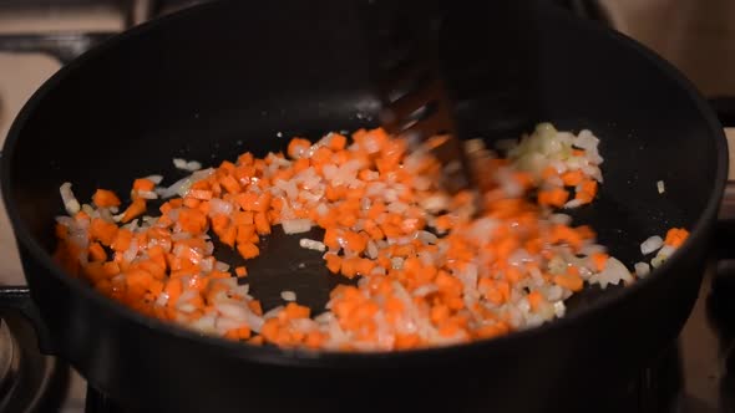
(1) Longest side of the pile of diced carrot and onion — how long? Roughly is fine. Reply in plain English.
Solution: It's 235 mm long.
